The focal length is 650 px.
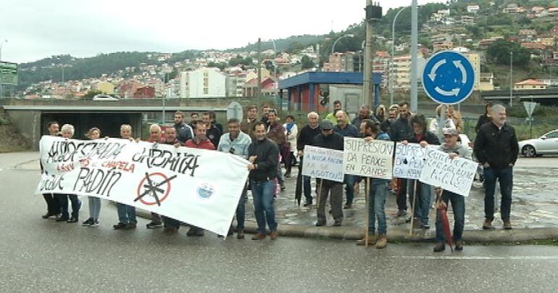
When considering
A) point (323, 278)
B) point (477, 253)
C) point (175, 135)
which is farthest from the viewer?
point (175, 135)

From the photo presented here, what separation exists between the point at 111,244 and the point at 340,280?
370 cm

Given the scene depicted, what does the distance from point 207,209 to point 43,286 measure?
320cm

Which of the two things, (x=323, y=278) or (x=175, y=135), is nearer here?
(x=323, y=278)

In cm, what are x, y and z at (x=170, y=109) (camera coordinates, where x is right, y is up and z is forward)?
(-1088, 375, 6569)

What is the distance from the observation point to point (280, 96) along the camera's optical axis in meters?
63.6

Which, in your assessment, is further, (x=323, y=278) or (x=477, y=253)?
(x=477, y=253)

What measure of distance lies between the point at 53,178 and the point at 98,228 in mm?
1554

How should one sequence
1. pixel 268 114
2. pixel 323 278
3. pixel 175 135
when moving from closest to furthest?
pixel 323 278 < pixel 175 135 < pixel 268 114

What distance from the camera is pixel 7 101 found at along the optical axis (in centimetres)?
6600

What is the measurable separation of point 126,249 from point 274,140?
17.3 ft

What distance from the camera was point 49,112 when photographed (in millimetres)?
64438

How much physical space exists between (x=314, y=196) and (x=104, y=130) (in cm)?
6601

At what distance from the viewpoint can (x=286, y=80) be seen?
60.0 meters

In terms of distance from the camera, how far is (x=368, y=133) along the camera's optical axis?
9891mm

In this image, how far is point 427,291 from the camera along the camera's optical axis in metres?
6.73

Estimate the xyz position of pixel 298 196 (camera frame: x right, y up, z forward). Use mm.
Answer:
(379, -944, 12438)

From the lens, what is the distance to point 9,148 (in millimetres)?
56750

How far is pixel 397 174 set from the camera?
9.81 meters

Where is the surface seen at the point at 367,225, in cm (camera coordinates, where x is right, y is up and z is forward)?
(124, -111, 923)

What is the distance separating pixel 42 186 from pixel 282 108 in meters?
42.7

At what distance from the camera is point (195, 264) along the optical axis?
313 inches

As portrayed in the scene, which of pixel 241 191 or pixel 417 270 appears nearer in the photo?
pixel 417 270
